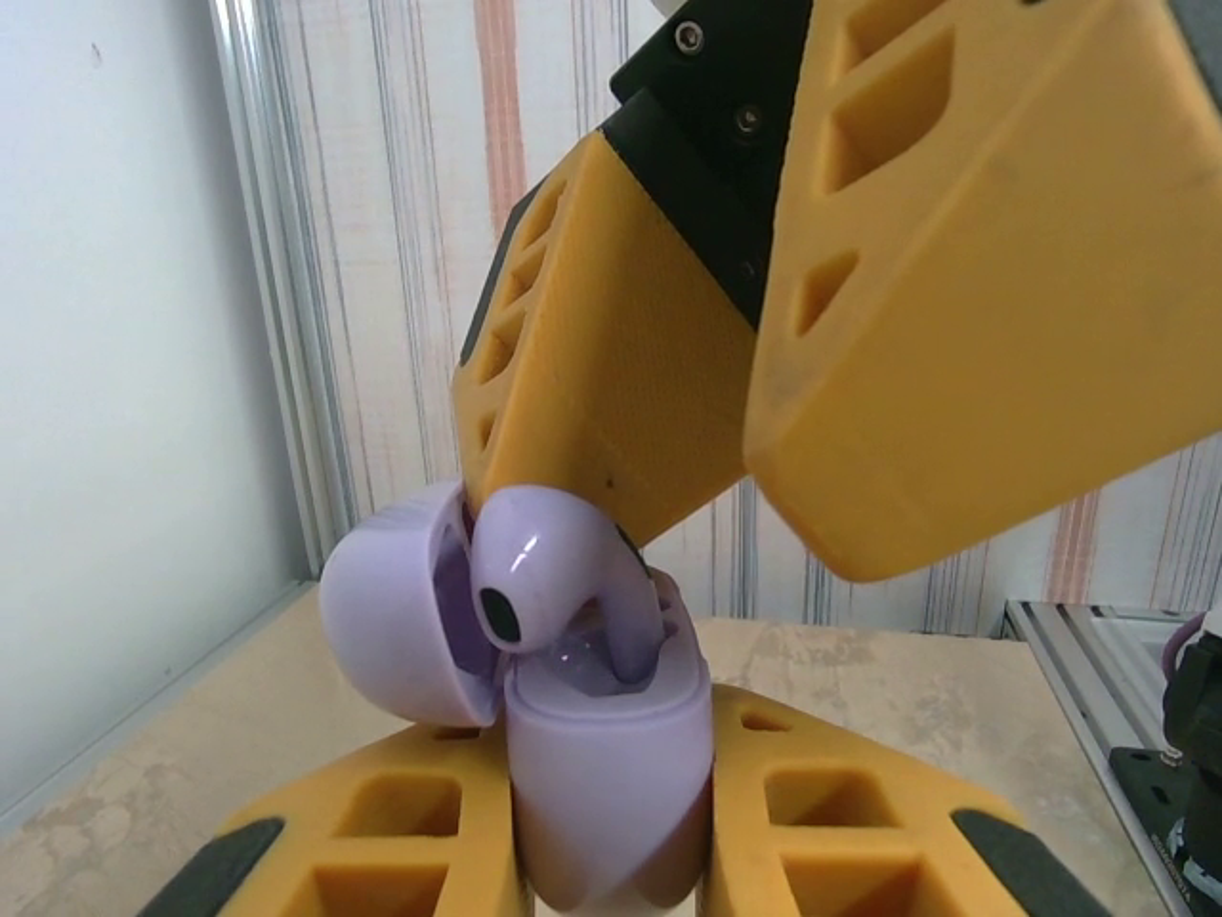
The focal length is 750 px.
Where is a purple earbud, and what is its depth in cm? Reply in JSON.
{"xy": [548, 554], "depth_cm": 6.8}
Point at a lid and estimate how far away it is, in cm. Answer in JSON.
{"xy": [405, 635], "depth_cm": 7.0}
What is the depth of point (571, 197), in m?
0.10
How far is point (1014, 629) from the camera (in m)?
0.68
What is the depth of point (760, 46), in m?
0.11
